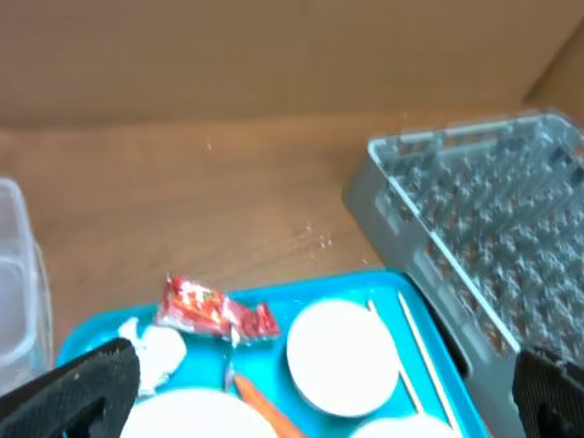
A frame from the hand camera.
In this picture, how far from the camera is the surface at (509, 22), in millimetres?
741

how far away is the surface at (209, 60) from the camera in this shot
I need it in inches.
23.5

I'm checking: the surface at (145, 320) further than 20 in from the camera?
No

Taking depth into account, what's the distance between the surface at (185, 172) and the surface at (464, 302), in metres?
0.419

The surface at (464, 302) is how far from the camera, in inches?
17.5

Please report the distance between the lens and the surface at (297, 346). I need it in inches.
16.0

